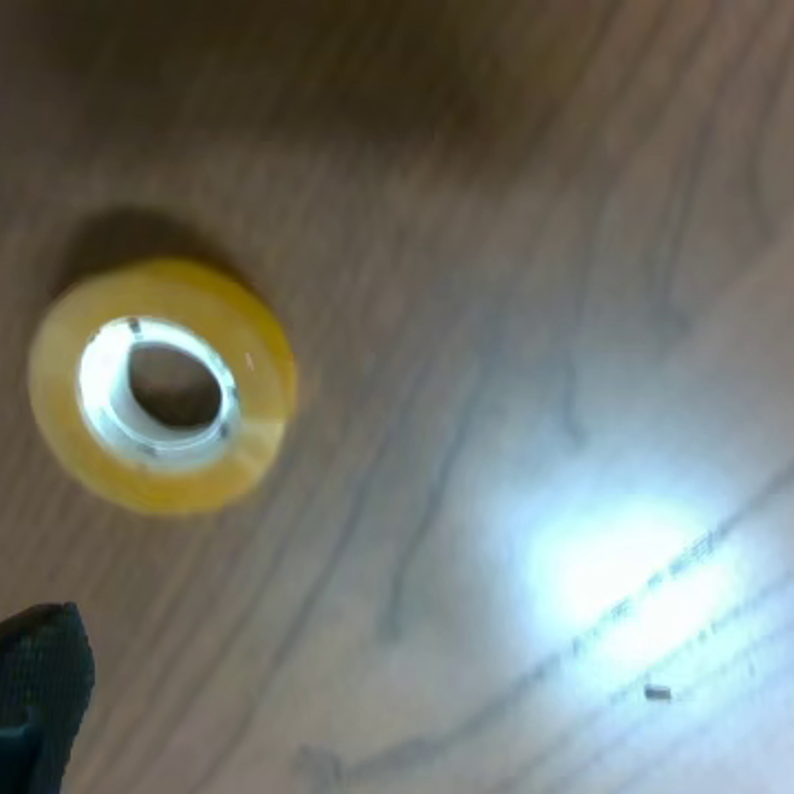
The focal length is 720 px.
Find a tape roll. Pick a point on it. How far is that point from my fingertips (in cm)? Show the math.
Where the fingertips would meet: at (426, 656), depth ≈ 9.5 cm
Tape roll: at (166, 470), depth ≈ 16.0 cm
Ahead = object depth − fingertip depth = 16.0 − 9.5 = 6.5 cm
Right of the fingertips ≈ -5.8 cm
Down from the fingertips ≈ -1.8 cm
Total distance = √(ahead² + right² + down²) = √(6.5² + (-5.8)² + (-1.8)²) = 8.9 cm
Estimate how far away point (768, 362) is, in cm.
17.2
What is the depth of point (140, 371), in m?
0.170
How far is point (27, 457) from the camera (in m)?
0.176
